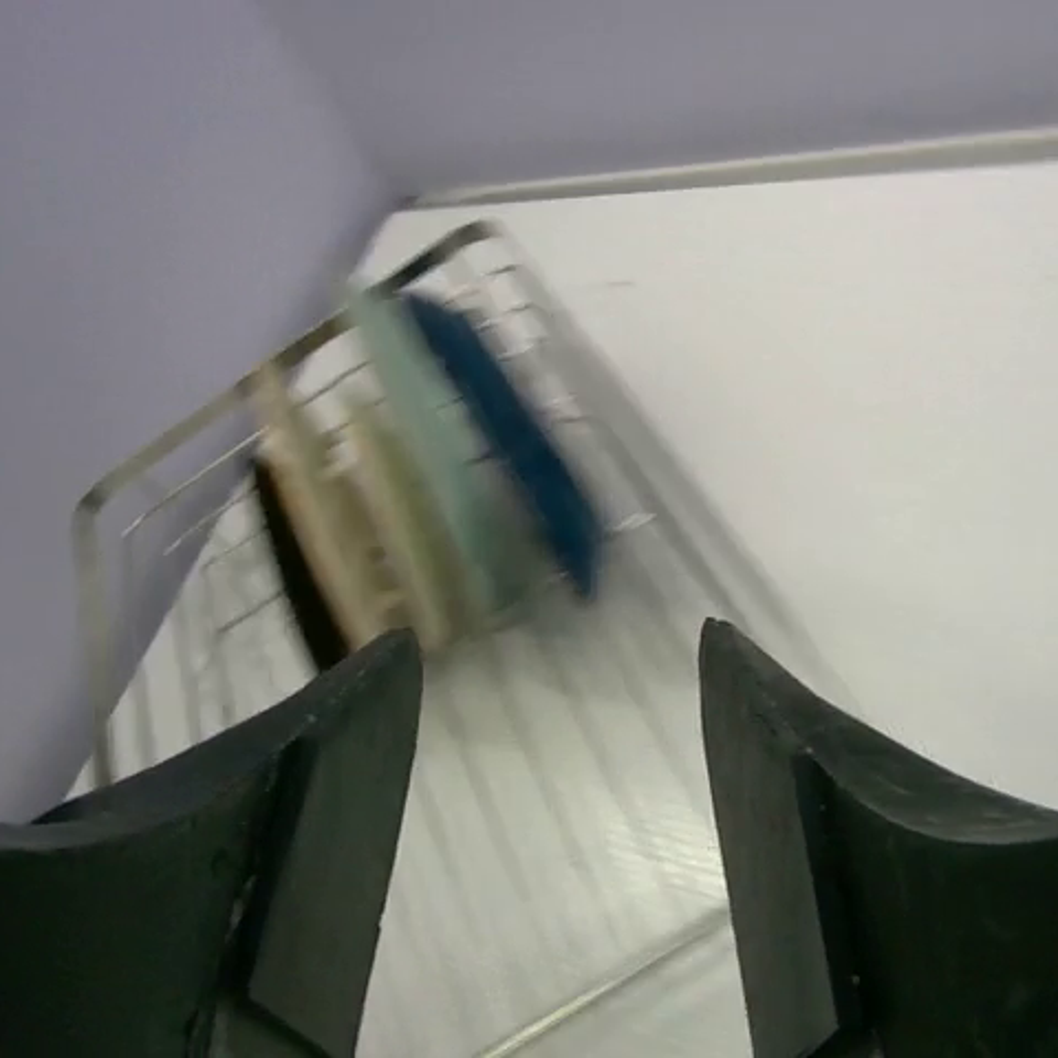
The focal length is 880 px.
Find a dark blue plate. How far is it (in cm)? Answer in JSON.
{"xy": [569, 523], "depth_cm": 39.0}
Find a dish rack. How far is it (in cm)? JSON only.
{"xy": [558, 904], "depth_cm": 39.2}
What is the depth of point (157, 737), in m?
0.560
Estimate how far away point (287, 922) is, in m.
0.086
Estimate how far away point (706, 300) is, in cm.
55.3
